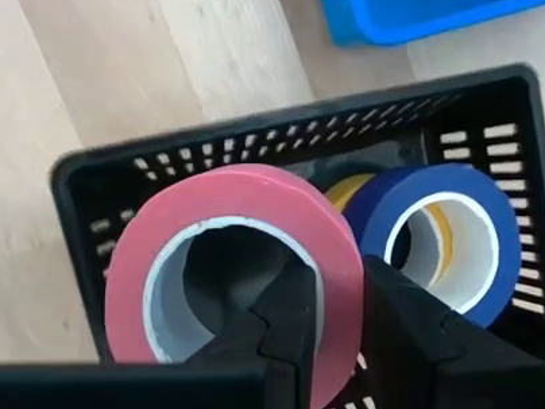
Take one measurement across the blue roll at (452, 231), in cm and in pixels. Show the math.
Physical size ≈ 6.1 cm
Edge pixels: (371, 181), (518, 272)
Size in pixels = √((518 − 371)² + (272 − 181)²) = 173 px
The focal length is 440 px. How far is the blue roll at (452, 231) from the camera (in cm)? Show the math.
Depth = focal length × physical size ÷ size in pixels = 440 × 6.1 ÷ 173 = 15.5 cm
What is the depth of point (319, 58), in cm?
18.4
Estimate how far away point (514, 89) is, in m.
0.151
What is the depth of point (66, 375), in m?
0.034
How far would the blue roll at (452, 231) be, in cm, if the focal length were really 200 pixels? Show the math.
Depth = focal length × physical size ÷ size in pixels = 200 × 6.1 ÷ 173 = 7.1 cm
